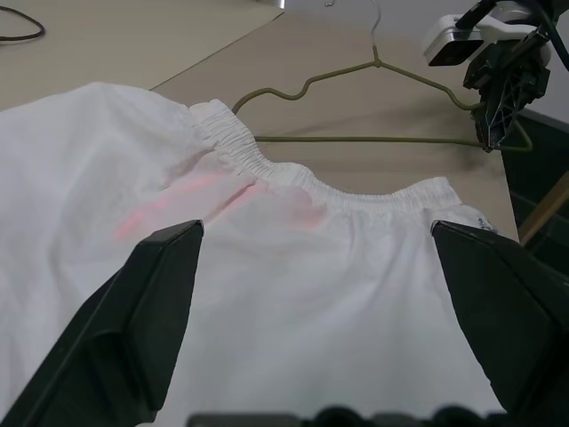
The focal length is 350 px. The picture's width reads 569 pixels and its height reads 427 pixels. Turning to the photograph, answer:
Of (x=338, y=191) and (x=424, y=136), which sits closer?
(x=338, y=191)

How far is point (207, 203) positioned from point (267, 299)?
0.090m

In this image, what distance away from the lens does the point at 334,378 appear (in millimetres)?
173

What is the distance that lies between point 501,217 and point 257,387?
25.1 centimetres

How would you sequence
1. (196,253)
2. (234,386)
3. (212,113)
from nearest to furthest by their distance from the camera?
1. (196,253)
2. (234,386)
3. (212,113)

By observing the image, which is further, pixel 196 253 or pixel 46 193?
pixel 46 193

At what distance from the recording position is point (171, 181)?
27.1 centimetres

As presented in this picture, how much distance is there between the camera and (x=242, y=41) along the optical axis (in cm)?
55.1

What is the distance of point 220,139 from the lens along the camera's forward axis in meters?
0.310

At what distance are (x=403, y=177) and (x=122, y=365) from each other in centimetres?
30.1

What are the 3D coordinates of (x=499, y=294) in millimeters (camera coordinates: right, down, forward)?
(46, 17, 74)

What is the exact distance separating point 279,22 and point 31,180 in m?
0.552

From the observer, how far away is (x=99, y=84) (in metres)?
0.301

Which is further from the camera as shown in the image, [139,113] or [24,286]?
[139,113]

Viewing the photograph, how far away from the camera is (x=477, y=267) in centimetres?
8.3

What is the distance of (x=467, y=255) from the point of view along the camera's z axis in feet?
0.289

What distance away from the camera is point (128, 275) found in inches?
2.73

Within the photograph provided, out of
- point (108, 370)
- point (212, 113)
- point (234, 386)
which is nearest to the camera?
point (108, 370)

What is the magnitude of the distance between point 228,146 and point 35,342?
200mm

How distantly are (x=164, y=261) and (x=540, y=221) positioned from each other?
1.025m

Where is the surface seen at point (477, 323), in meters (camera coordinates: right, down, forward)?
(0.046, 0.026, 0.082)

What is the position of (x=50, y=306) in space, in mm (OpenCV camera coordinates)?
(-120, 48, 179)

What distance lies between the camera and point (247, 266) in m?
0.216
